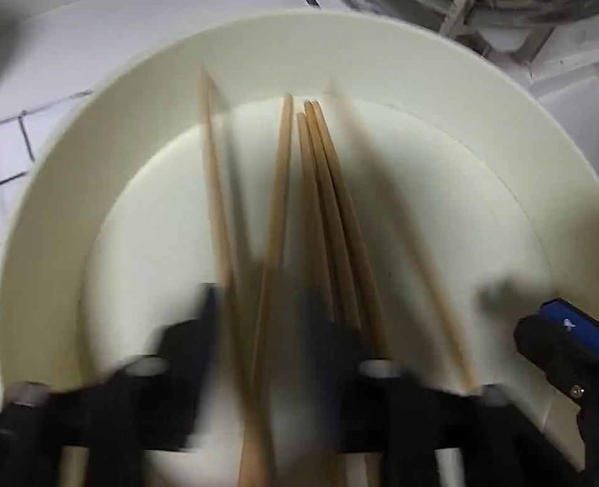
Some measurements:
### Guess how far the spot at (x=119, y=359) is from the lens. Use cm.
approximately 14.9 cm

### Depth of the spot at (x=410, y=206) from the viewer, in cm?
approximately 20.5 cm

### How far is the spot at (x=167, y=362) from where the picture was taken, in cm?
approximately 8.3 cm

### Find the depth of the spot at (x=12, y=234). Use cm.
approximately 10.4 cm

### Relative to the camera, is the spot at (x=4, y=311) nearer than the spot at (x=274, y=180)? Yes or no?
yes

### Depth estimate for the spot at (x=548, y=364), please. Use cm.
approximately 11.6 cm

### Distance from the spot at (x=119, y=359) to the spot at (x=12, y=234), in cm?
approximately 7.2 cm

